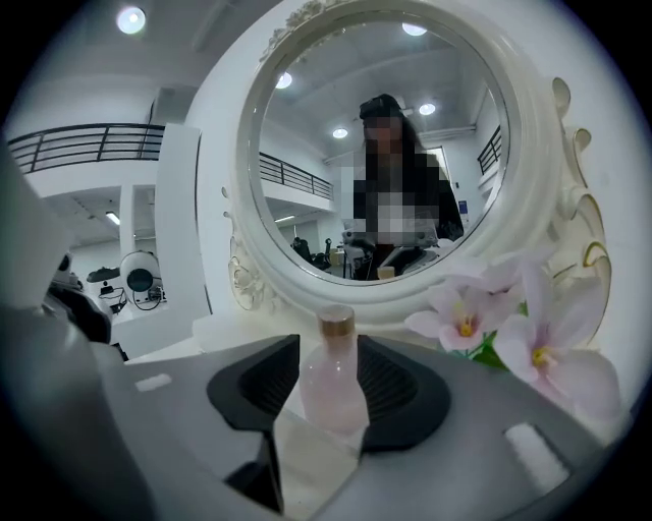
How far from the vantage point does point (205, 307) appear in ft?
2.583

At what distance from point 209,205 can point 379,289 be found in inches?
27.97

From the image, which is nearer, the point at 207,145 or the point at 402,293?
the point at 402,293

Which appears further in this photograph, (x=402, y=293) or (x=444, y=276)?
(x=402, y=293)

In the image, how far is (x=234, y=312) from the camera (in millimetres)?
361

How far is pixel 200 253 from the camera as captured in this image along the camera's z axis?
77.3 centimetres

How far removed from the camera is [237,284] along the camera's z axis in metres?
0.315

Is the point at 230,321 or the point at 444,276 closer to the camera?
the point at 444,276

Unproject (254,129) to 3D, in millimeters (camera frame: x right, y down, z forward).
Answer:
(-174, -312, 282)

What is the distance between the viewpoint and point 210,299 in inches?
31.56

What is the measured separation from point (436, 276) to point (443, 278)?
0.40 inches

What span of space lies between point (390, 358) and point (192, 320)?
3.625 feet

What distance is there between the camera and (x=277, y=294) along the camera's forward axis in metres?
0.261

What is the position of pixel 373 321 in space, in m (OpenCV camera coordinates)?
(0.049, 0.065, 0.154)

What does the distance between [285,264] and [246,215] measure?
0.442ft

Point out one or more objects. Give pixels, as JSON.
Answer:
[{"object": "mirror", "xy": [245, 254]}, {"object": "mezzanine railing", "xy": [82, 143]}]

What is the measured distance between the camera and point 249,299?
0.318 metres

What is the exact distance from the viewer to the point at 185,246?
0.701 meters
